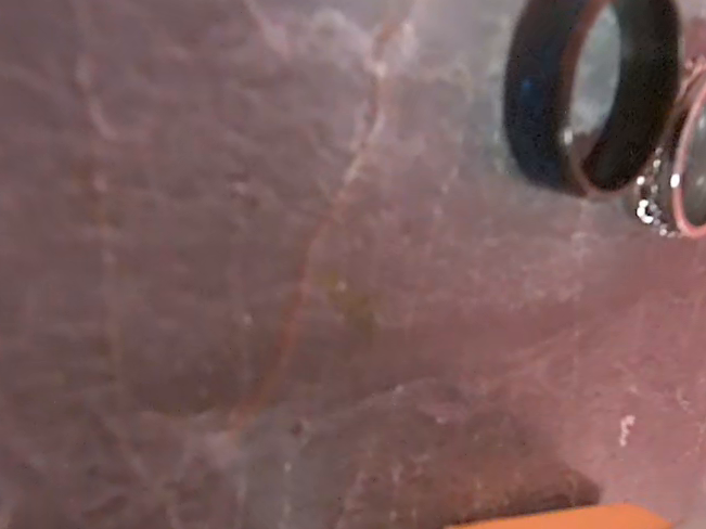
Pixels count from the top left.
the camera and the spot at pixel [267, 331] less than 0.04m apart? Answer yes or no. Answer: no
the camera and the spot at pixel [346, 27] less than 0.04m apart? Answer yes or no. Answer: no
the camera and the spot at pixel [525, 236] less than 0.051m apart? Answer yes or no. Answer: no
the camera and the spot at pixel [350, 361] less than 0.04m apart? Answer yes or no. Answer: no
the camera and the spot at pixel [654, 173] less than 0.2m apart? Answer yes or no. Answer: yes
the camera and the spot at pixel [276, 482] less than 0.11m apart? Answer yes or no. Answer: yes
